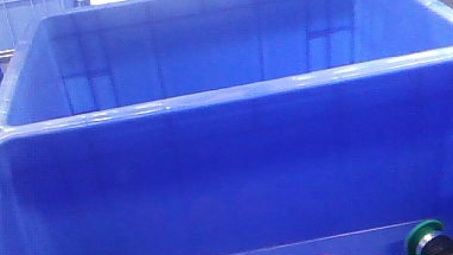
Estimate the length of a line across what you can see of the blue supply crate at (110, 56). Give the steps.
Actual size ≈ 43.5 cm
Opposite edges: (7, 75), (438, 2)
Size in pixels = sqrt((438 - 7)^2 + (75 - 2)^2) = 437 px
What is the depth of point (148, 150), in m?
0.467
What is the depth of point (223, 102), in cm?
45.5
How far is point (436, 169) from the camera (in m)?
0.518
